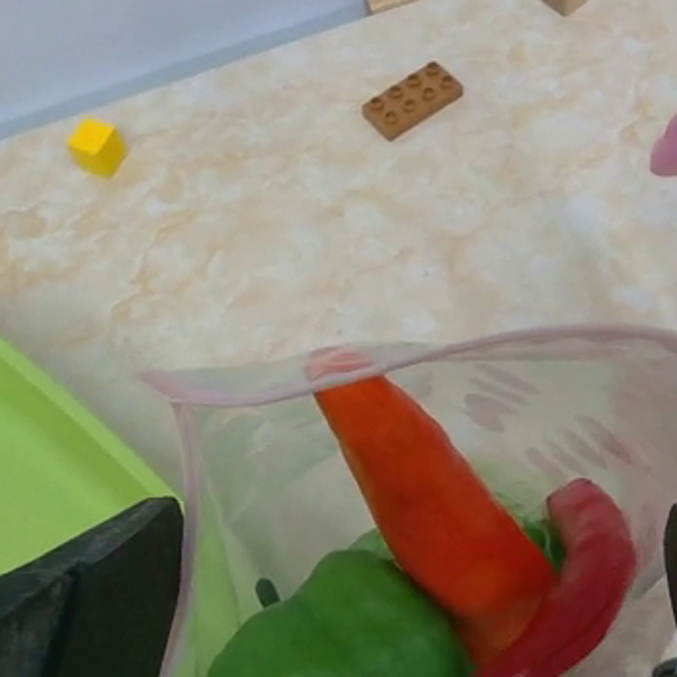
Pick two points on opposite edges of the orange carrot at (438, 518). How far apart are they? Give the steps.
True size ≈ 6.8 cm
Edge pixels: (336, 389), (524, 626)
Size in pixels = √((524 − 336)² + (626 − 389)²) = 303 px
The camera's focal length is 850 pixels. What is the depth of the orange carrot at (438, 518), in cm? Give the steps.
Depth = focal length × true size / size in pixels = 850 × 6.8 / 303 = 19.1 cm
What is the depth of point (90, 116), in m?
0.598
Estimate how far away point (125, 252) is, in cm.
55.0
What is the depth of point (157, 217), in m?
0.560
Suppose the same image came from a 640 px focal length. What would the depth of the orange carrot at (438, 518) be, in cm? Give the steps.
Depth = focal length × true size / size in pixels = 640 × 6.8 / 303 = 14.4 cm
